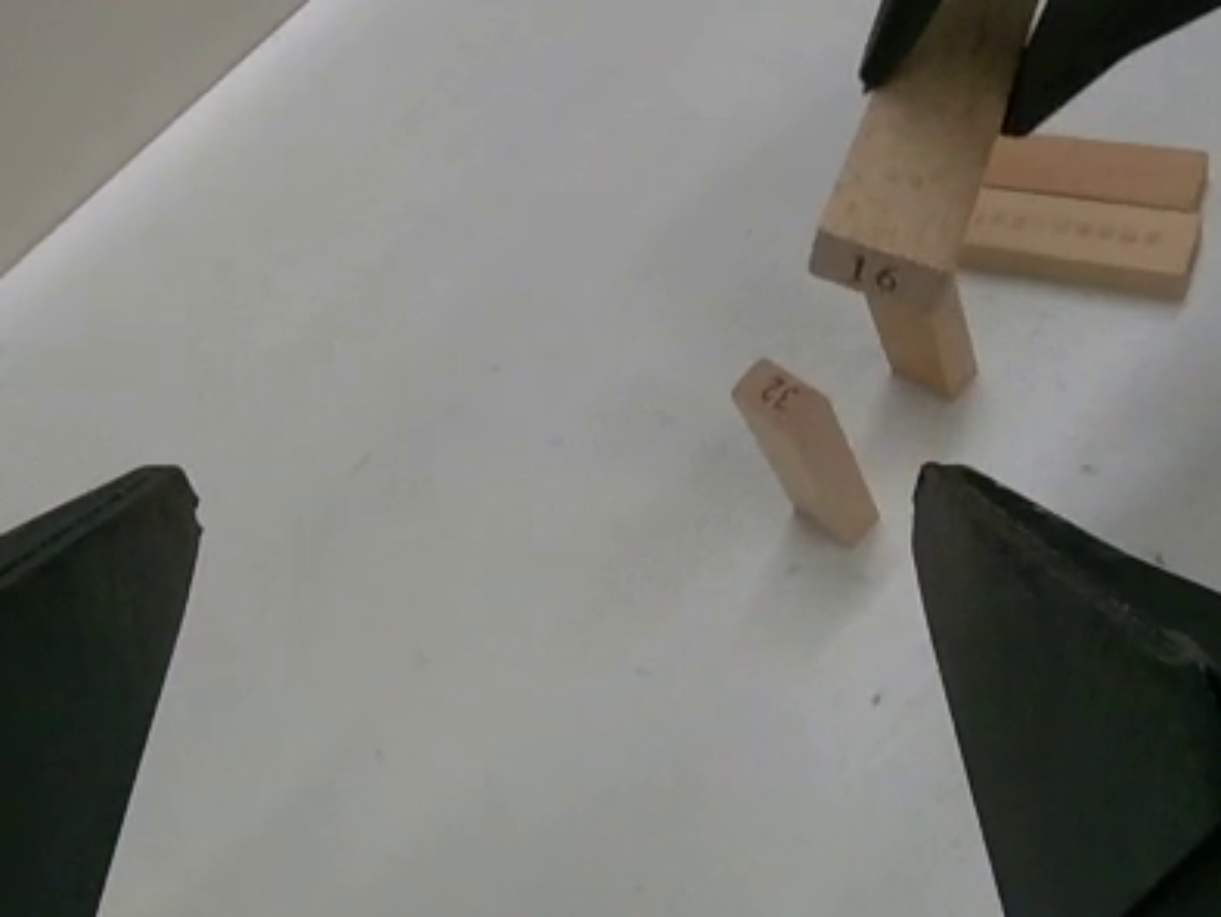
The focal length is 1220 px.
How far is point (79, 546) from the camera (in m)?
0.12
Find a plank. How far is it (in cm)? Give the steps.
Location: (1135, 249)
Opposite edges: (1076, 282), (1087, 203)
Size in the image = √((1087 - 1076)² + (282 - 203)²) = 80 px
Real size ≈ 2.7 cm
Distance from the camera = focal length · real size / size in the image = 1220 · 2.7 / 80 = 41.2 cm
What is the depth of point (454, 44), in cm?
58.4
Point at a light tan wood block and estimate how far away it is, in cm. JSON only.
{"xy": [791, 419], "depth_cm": 32.1}
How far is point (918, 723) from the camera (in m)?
0.34
